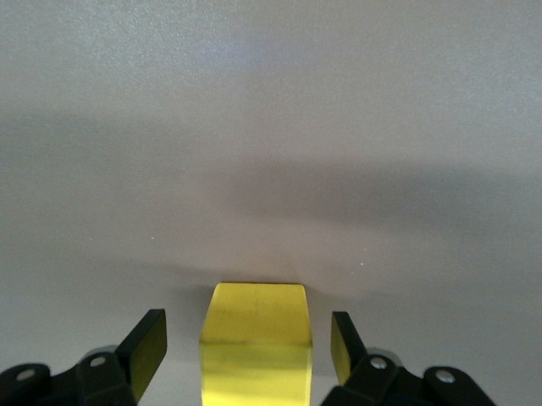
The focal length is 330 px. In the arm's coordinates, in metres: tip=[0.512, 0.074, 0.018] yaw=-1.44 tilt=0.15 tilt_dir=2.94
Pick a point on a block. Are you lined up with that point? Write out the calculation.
Block: pixel (255, 342)
Where the gripper would land: (251, 323)
Offset right in the picture ≈ 0.005 m
Offset up in the picture ≈ 0.007 m, ignoring height (the point only appears below the landing spot because of the viewpoint)
Picture right, in the arm's axes = (cos(yaw), sin(yaw)) = (cos(-1.44), sin(-1.44)) = (0.130, -0.991)
Picture up, in the arm's axes = (-sin(yaw), cos(yaw)) = (0.991, 0.130)
Move = offset right × picture right + offset up × picture up = 0.005 × (0.130, -0.991) + 0.007 × (0.991, 0.130) = (0.008, -0.004) m
New position = tip + move = (0.512, 0.074) + (0.008, -0.004) = (0.520, 0.070) m
Distance to move = √(0.008² + (-0.004)²) = 0.009 m
Lined up (within 0.02 m)? 0.009 < 0.02, so yes
